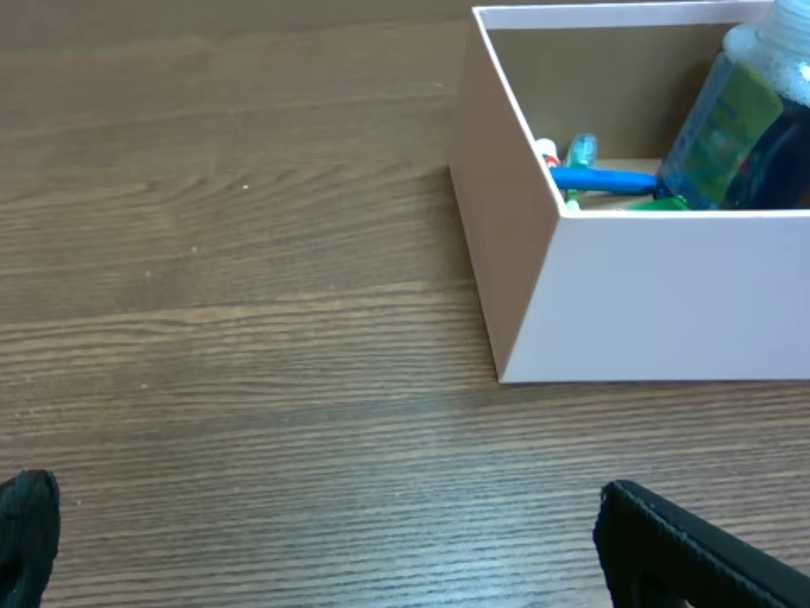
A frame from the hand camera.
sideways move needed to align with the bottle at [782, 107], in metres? 0.211 metres right or so.
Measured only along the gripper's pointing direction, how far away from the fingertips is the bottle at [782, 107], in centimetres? Roughly 20.0 centimetres.
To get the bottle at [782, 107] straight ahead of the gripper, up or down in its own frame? The gripper should go up.
